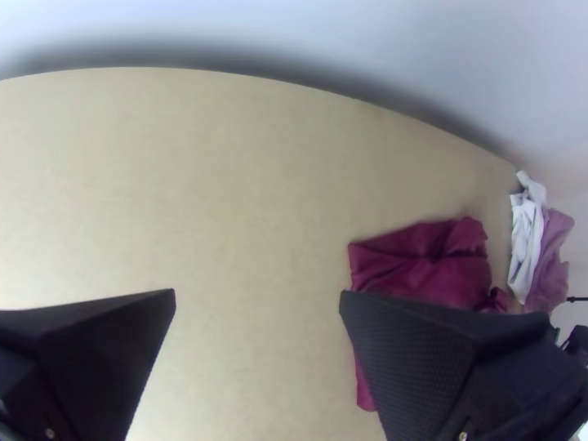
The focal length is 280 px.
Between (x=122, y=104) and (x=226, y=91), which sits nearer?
(x=122, y=104)

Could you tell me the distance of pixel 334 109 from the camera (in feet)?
1.060

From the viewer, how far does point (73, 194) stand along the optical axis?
0.202 meters

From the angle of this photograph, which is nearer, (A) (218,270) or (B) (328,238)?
(A) (218,270)

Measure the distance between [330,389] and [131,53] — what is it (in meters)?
0.546

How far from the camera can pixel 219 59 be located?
15.32 inches

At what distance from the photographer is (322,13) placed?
308 mm

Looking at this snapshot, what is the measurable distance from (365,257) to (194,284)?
7.05 inches

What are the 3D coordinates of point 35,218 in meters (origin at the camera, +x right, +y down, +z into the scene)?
(-0.242, -0.003, 0.183)

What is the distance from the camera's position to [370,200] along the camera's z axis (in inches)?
12.63

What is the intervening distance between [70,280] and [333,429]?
32.7 centimetres

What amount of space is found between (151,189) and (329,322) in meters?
0.221

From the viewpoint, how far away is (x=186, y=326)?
228 millimetres

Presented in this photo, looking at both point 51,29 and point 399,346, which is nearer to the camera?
point 399,346

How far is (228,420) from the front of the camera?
225mm

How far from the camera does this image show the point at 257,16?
12.21 inches

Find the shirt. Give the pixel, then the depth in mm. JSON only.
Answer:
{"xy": [423, 266], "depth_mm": 328}

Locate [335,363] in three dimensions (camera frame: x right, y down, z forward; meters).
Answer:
(0.049, 0.154, 0.277)
